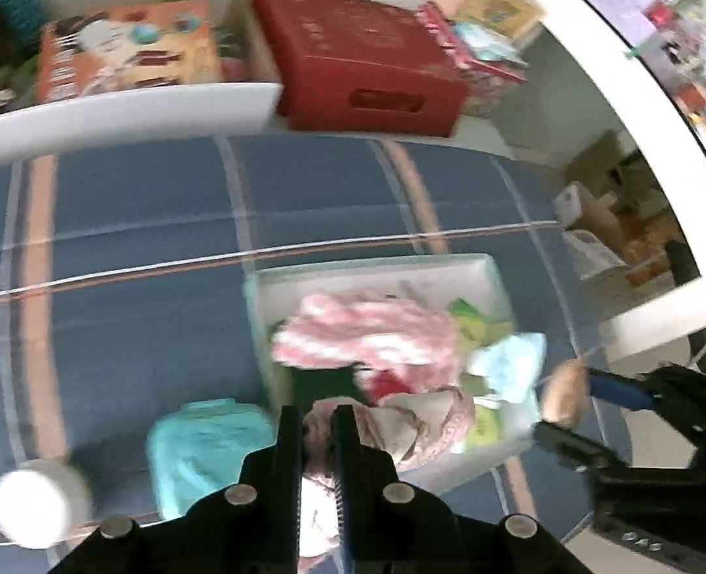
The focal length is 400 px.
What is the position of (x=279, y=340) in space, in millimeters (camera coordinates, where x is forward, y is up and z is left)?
(314, -42, 58)

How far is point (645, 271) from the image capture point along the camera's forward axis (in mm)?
1519

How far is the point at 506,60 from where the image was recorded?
0.669 metres

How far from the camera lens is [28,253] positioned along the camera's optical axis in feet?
0.918

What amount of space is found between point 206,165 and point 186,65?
0.160 metres

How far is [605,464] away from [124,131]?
0.527 m

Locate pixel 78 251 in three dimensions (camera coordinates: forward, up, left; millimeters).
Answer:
(304, 38, 250)

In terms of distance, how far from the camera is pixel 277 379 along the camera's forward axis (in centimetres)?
31.0

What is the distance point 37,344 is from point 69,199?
0.150 meters

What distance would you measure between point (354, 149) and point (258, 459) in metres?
0.466

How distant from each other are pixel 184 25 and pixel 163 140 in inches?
7.56

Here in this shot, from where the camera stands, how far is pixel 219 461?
8.63 inches

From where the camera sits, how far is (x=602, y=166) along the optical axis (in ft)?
5.026

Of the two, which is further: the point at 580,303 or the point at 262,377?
the point at 580,303

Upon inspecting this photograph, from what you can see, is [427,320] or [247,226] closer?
[427,320]

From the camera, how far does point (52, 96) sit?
1.111 ft

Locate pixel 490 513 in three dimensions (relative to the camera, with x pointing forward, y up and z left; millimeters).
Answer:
(375, -247, -160)

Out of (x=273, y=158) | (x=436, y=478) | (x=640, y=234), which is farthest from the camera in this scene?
(x=640, y=234)

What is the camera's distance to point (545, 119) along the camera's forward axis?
1298mm

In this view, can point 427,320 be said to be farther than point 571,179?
No

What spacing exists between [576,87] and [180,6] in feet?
4.297

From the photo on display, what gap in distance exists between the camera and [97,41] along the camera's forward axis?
0.365 meters

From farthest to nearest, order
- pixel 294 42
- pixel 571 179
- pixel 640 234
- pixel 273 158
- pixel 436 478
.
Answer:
1. pixel 571 179
2. pixel 640 234
3. pixel 294 42
4. pixel 273 158
5. pixel 436 478
